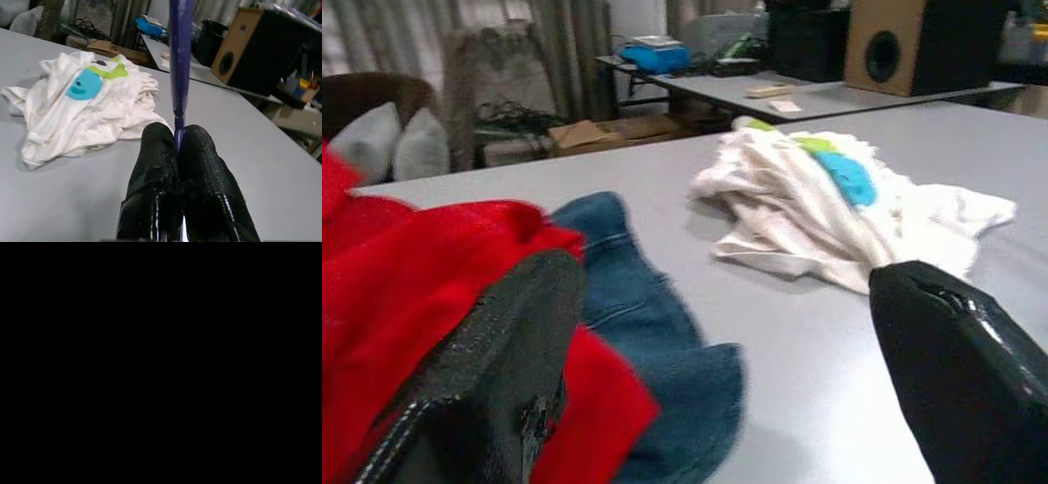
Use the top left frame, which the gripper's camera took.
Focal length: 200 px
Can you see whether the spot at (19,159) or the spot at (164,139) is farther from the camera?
The spot at (19,159)
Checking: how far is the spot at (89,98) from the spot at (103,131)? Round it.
3 inches
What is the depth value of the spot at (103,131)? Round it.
13 inches
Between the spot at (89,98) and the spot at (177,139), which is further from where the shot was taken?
The spot at (89,98)
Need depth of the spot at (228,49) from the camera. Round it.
39 inches
